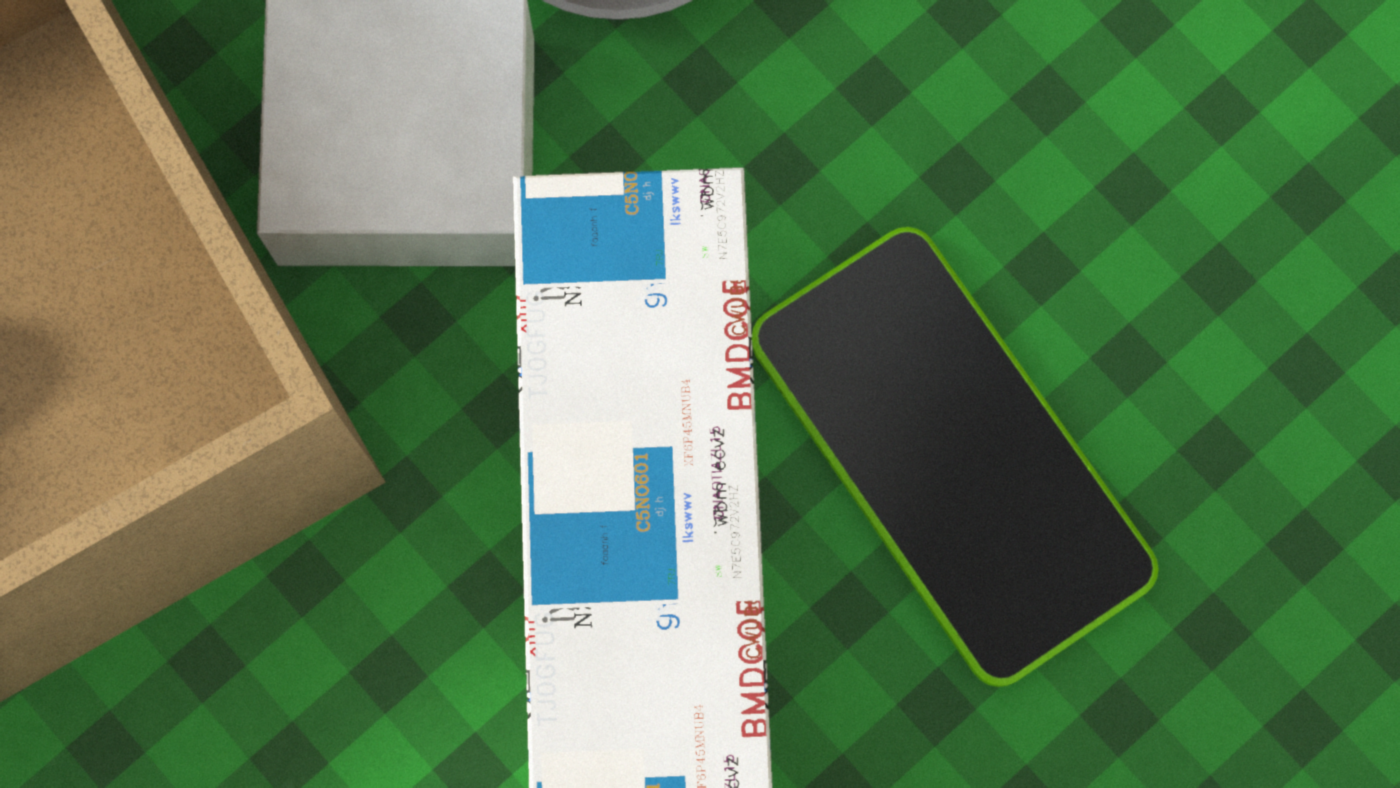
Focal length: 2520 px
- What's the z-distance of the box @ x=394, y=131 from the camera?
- 31.0 inches
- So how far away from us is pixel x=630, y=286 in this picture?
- 24.2 inches
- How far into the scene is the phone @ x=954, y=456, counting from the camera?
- 31.5 inches
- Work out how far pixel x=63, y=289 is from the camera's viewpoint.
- 32.1 inches
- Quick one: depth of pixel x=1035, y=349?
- 32.1 inches
